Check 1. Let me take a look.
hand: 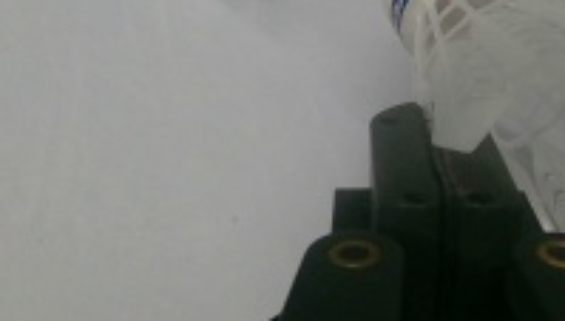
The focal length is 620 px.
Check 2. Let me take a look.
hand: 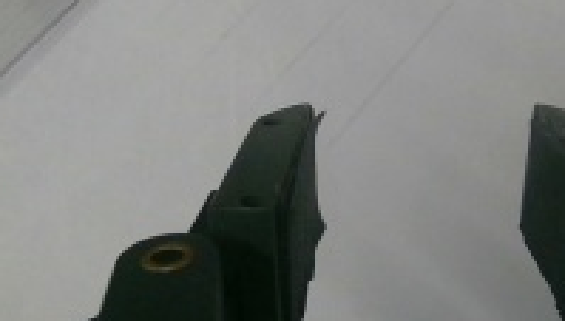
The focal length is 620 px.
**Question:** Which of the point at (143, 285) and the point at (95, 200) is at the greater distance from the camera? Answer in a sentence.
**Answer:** Between the point at (143, 285) and the point at (95, 200), the one lying at greater depth is the point at (95, 200).

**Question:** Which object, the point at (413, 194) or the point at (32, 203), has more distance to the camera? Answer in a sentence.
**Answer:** As for the point at (413, 194) and the point at (32, 203), the farther away is the point at (32, 203).

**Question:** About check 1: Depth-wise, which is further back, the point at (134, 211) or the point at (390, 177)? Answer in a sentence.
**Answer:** Of the point at (134, 211) and the point at (390, 177), the more distant from the viewpoint is the point at (134, 211).

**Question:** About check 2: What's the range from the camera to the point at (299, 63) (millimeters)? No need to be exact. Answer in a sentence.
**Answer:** The z-distance from the camera to the point at (299, 63) is 202 millimetres.

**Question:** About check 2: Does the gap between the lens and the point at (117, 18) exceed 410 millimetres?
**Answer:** no

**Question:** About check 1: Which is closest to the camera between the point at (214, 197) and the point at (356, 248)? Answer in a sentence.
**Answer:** In the comparison between the point at (214, 197) and the point at (356, 248), the closer to the camera is the point at (356, 248).

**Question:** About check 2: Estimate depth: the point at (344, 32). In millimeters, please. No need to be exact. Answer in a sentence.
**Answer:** The range from the camera to the point at (344, 32) is 202 millimetres.

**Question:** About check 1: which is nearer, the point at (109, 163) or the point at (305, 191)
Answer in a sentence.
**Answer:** In the depth comparison of the point at (109, 163) and the point at (305, 191), the closer one is the point at (305, 191).

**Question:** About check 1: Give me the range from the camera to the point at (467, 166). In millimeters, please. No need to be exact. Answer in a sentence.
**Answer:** Measured from the camera, the point at (467, 166) is 88 millimetres away.

